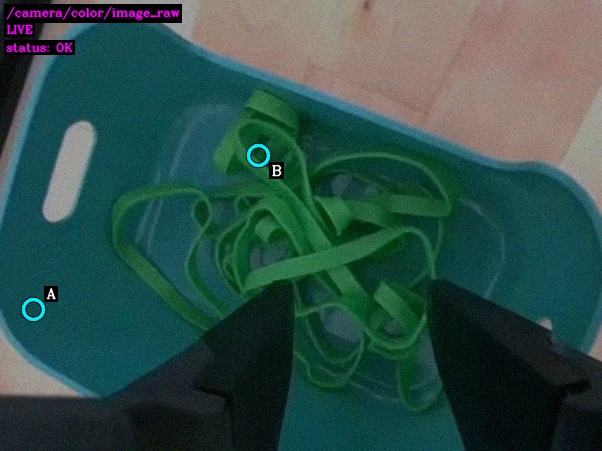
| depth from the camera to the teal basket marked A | 14 centimetres |
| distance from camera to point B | 16 centimetres |
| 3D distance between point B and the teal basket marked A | 9 centimetres |
